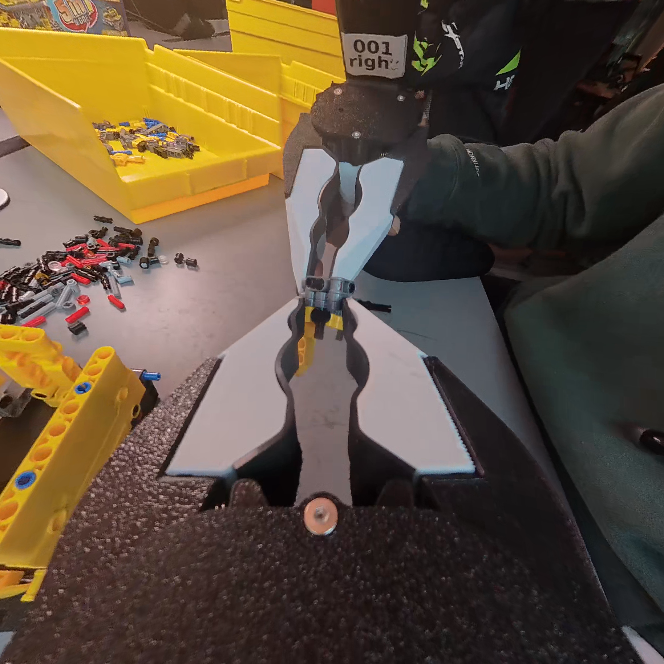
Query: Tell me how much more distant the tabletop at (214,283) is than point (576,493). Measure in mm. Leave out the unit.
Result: 74
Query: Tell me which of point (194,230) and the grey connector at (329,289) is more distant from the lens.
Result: point (194,230)
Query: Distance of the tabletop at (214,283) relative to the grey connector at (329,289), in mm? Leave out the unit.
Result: 162
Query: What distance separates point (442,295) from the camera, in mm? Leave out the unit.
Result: 313
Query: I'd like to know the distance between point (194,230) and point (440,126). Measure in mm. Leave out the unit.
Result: 957
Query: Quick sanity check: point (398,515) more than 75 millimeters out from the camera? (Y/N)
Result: N
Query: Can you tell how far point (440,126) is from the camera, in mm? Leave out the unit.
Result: 929
